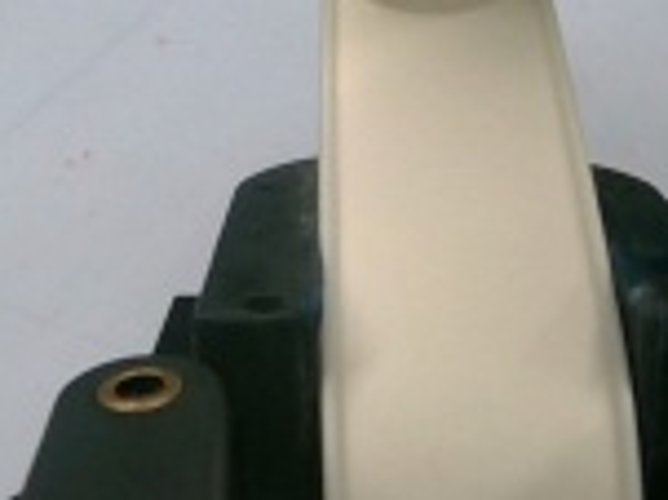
> Estimate how far from the lens point (x=595, y=307) is.
Options: 13 centimeters | 9 centimeters
9 centimeters
> Out of point (x=364, y=6) and point (x=656, y=378), which is closer in?
Options: point (x=364, y=6) | point (x=656, y=378)
point (x=656, y=378)
> Along the camera's depth axis, how much farther is point (x=210, y=59) than point (x=157, y=183)?
Options: 16 centimeters | 5 centimeters | 9 centimeters
5 centimeters
> What's the camera's distance to point (x=387, y=214)?
Options: 96 centimeters | 44 centimeters | 10 centimeters | 21 centimeters
10 centimeters
> Let me know whether point (x=497, y=276) is farther from the camera than 4 centimeters.
Options: Yes | No
Yes
> Tell me how far it is between point (x=387, y=214) and point (x=595, y=307).
Options: 2 centimeters | 1 centimeter
2 centimeters
